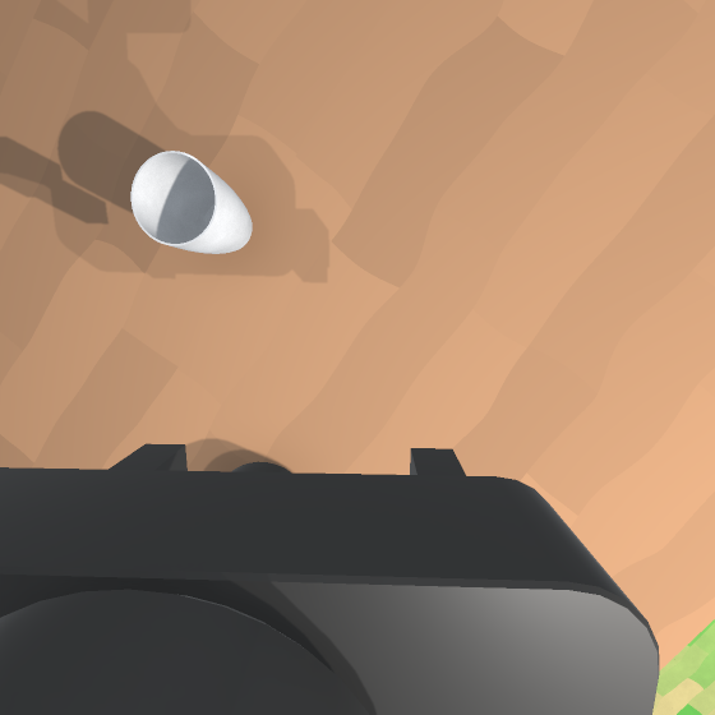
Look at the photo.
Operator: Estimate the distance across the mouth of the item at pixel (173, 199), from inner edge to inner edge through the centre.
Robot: 51 millimeters
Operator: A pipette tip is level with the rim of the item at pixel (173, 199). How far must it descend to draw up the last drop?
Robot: 71 millimeters
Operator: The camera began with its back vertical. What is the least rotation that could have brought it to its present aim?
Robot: 81 deg
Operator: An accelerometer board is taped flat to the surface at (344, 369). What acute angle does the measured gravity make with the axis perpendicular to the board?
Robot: 0 deg
